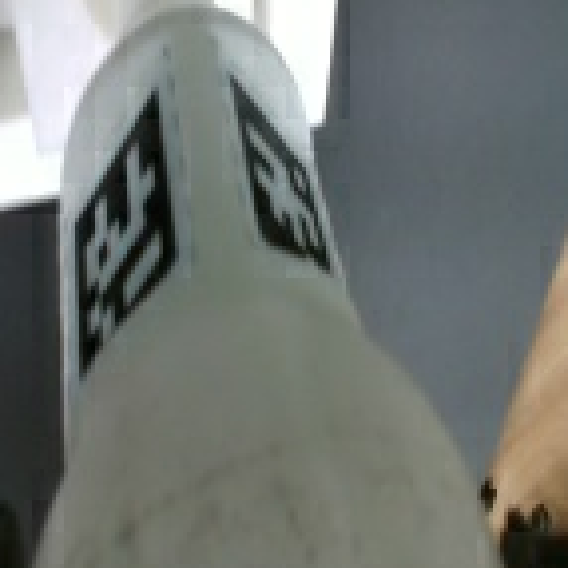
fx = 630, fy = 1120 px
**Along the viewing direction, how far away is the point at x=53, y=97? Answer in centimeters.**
14.7 centimeters.

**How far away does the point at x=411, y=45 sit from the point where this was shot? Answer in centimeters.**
25.9 centimeters.

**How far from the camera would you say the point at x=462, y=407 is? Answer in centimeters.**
39.9 centimeters.

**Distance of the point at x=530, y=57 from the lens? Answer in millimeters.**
281 millimeters.

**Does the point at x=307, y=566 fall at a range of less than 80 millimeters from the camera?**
Yes.

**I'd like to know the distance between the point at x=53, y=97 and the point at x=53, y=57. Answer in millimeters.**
7 millimeters.

